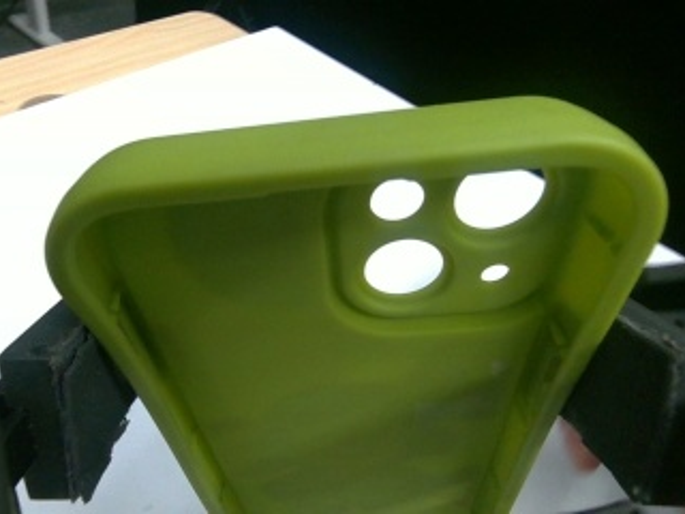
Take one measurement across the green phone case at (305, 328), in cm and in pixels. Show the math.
True size ≈ 7.4 cm
Endpoints: (109, 351), (628, 291)
Size in the image = √((628 − 109)² + (351 − 291)²) = 522 px
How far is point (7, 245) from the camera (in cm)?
24.0
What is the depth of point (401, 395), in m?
0.087
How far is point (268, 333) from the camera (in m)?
0.077
